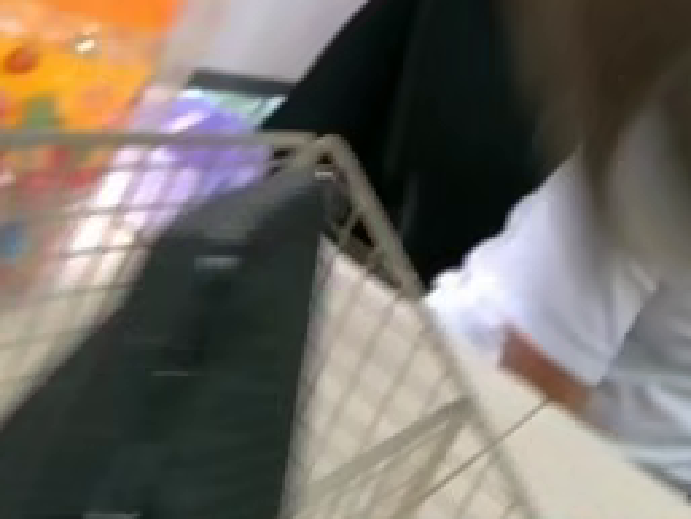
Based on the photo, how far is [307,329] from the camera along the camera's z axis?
98 millimetres

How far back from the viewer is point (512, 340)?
3.001 ft

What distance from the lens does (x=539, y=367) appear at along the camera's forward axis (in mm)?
906

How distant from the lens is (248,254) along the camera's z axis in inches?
3.25

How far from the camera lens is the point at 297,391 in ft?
0.306

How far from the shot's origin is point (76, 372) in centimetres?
7.4

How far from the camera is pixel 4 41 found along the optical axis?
47.0 cm
